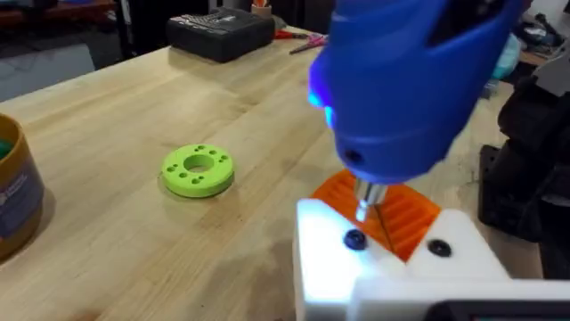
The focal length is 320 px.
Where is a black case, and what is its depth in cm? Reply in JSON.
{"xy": [221, 32], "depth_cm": 70.0}
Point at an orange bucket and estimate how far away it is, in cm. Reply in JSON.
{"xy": [13, 192], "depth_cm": 27.9}
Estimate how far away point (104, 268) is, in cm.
30.3
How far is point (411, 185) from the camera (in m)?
0.453
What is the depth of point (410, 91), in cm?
10.3
